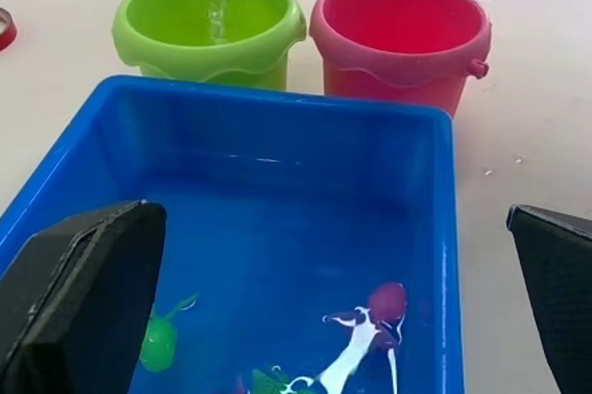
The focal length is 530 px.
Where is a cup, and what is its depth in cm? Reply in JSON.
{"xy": [177, 54], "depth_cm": 29.8}
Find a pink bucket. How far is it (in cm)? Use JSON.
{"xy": [397, 40], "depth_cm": 38.3}
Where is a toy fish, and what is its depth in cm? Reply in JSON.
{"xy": [159, 341], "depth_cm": 24.0}
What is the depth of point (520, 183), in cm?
35.8
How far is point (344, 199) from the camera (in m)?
0.319
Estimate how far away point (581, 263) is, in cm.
7.4
